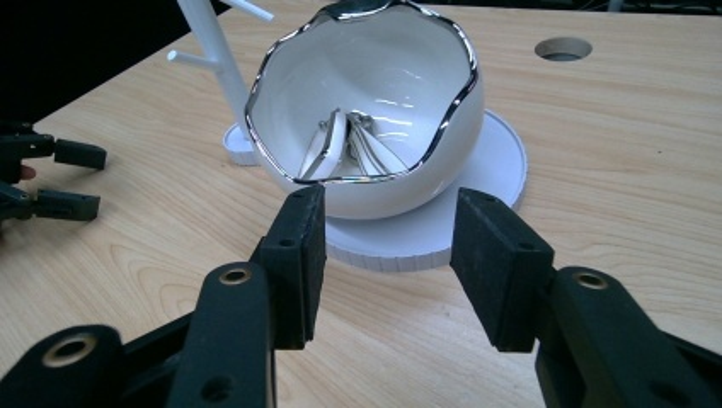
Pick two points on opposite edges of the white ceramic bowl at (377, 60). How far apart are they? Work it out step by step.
Physical size ≈ 13.2 cm
Edge pixels: (246, 109), (482, 109)
Apparent size = 482 - 246 = 236 px
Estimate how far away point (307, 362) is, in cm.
19.6
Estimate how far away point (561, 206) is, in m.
0.23
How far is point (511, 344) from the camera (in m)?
0.08
